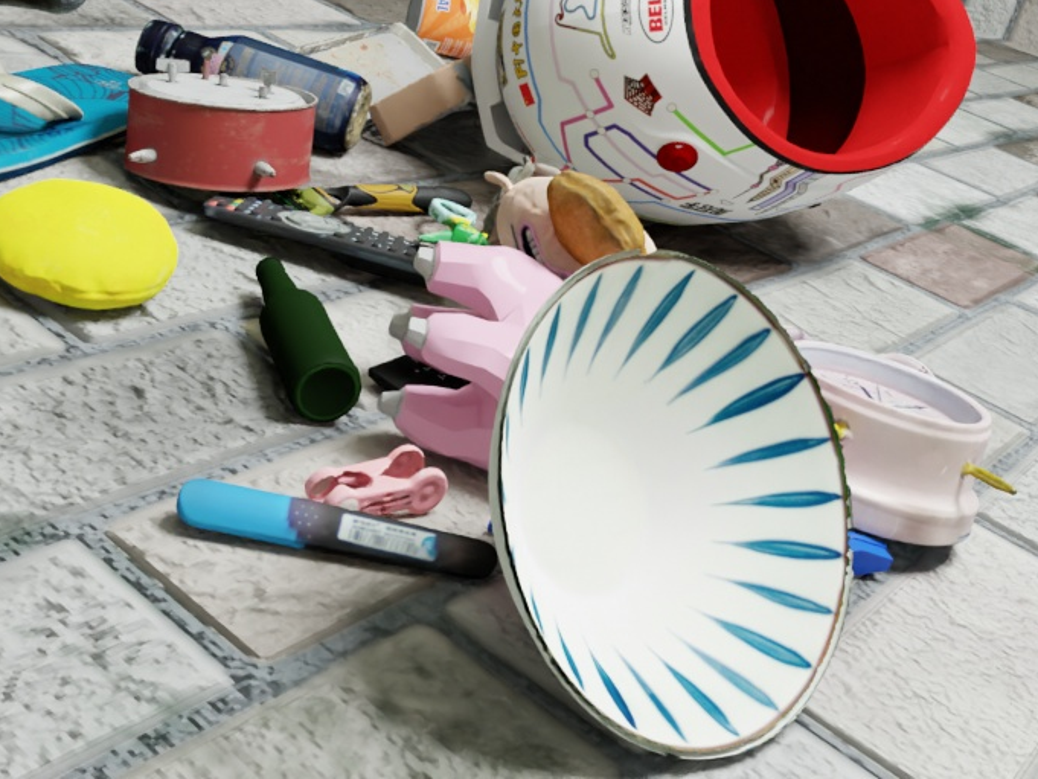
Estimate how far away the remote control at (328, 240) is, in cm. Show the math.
Opposite edges: (206, 199), (413, 262)
True size across the line of sight ≈ 12.0 cm
Size in the image = √((413 - 206)² + (262 - 199)²) = 216 px
Focal length ≈ 1400 px
Depth = focal length · true size / size in the image = 1400 · 12.0 / 216 = 77.8 cm
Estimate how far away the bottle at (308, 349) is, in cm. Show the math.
Opposite edges: (258, 262), (342, 416)
True size across the line of sight ≈ 8.2 cm
Size in the image = √((342 - 258)² + (416 - 262)²) = 175 px
Depth = focal length · true size / size in the image = 1400 · 8.2 / 175 = 65.6 cm
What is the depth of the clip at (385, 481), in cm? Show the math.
Opposite edges: (324, 503), (440, 468)
True size across the line of sight ≈ 4.8 cm
Size in the image = √((440 - 324)² + (503 - 468)²) = 121 px
Depth = focal length · true size / size in the image = 1400 · 4.8 / 121 = 55.5 cm
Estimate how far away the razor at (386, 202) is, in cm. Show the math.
Opposite edges: (277, 199), (470, 199)
True size across the line of sight ≈ 11.9 cm
Size in the image = 470 - 277 = 193 px
Depth = focal length · true size / size in the image = 1400 · 11.9 / 193 = 86.3 cm
